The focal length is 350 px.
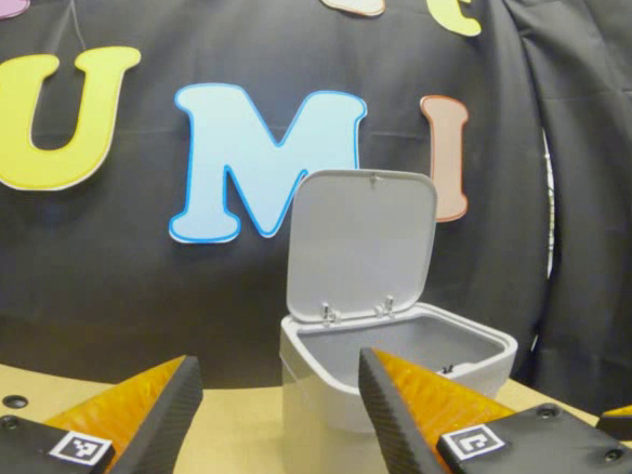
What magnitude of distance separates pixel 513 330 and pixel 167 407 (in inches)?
43.51

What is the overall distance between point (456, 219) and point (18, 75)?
3.585ft

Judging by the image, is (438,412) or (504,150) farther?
(504,150)

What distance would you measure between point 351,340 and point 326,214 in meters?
0.19

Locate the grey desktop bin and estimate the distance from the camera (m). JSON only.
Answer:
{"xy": [325, 456], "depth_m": 0.280}

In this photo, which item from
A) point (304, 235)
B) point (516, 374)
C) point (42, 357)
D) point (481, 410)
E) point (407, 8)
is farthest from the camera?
point (516, 374)

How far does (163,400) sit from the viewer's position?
103 mm

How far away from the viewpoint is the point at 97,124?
1.741 feet

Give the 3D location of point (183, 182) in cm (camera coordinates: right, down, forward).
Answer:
(-24.7, -11.4, 60.4)

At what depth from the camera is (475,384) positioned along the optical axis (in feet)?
0.92

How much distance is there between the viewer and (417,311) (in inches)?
18.16

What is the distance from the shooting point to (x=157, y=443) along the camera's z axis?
0.08 meters

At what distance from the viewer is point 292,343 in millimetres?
356

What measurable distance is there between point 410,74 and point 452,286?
2.060 ft

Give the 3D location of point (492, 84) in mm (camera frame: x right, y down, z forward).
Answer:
(576, -518, 888)

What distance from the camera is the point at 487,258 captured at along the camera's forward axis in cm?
87.6

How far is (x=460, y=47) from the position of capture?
830 mm

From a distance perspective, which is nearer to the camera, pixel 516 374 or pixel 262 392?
pixel 262 392
